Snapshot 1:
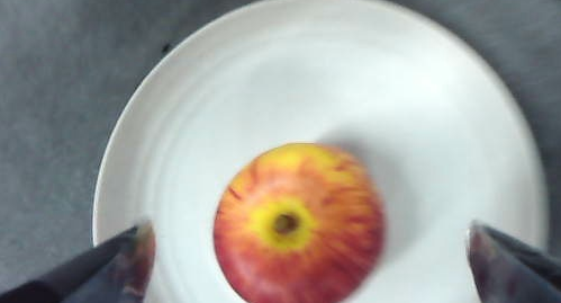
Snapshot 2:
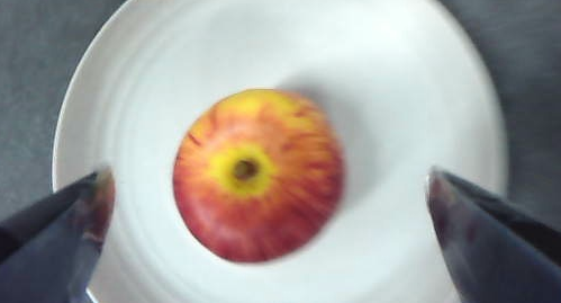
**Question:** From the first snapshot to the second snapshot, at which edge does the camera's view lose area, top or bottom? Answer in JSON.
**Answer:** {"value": "top"}

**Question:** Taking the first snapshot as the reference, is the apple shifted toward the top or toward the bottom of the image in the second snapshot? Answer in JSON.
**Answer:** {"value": "toward the top"}

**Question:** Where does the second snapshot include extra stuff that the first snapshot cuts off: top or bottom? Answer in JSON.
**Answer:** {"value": "bottom"}

